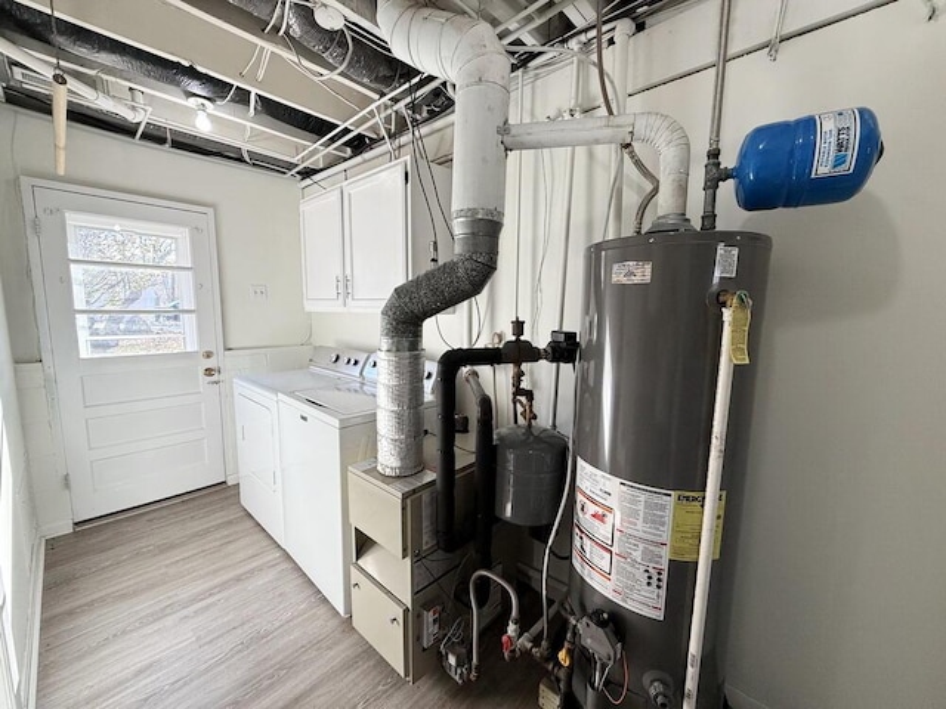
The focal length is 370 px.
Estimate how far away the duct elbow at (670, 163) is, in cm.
104.1
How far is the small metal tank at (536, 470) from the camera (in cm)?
130.5
